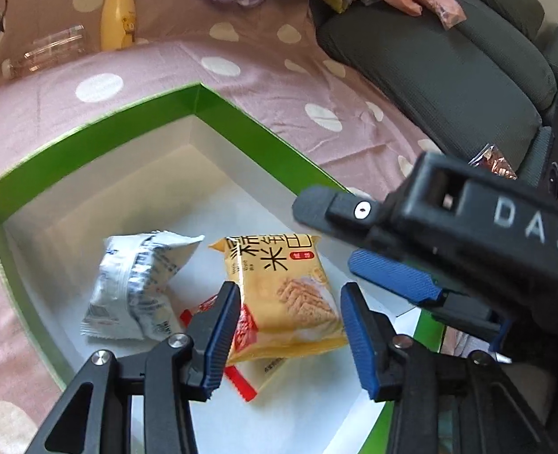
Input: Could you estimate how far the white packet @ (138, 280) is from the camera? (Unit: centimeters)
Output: 12.8cm.
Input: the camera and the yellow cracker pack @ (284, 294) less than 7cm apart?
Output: No.
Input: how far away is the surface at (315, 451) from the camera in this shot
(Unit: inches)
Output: 5.6in.
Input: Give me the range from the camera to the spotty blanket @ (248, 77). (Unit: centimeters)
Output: 38.9cm.
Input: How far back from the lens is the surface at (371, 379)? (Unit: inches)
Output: 2.6in.
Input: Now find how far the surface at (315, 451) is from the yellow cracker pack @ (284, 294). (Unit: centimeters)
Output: 12.1cm.
